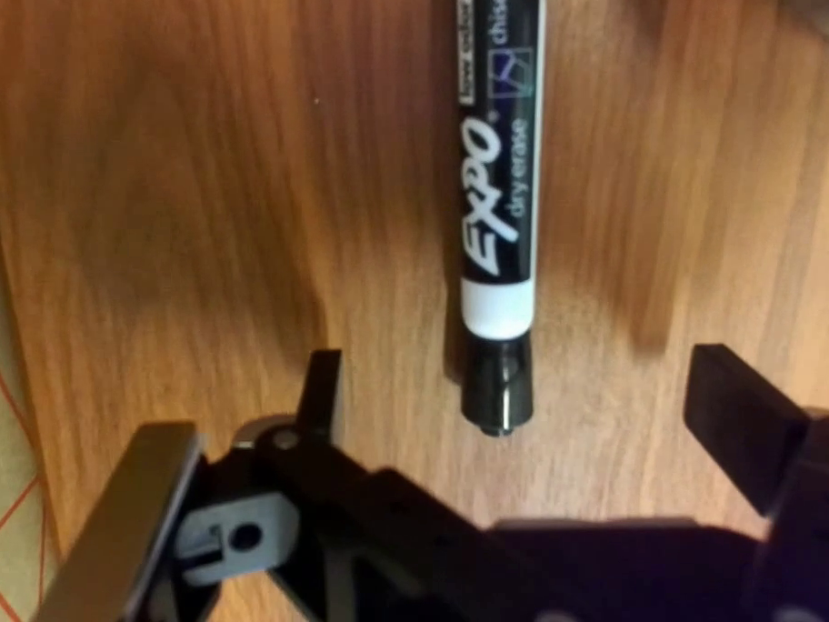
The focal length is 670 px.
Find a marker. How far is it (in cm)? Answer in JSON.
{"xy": [500, 176], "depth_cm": 13.9}
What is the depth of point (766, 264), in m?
0.167
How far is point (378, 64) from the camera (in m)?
0.146
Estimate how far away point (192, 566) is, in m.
0.102
